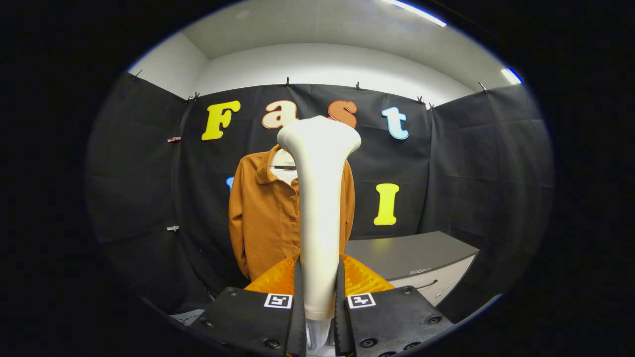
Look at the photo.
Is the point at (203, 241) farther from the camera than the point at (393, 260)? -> Yes
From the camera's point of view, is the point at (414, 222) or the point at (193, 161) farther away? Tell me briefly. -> The point at (414, 222) lies farther out.
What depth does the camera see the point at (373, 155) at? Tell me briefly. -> I'd estimate 95.9 cm.
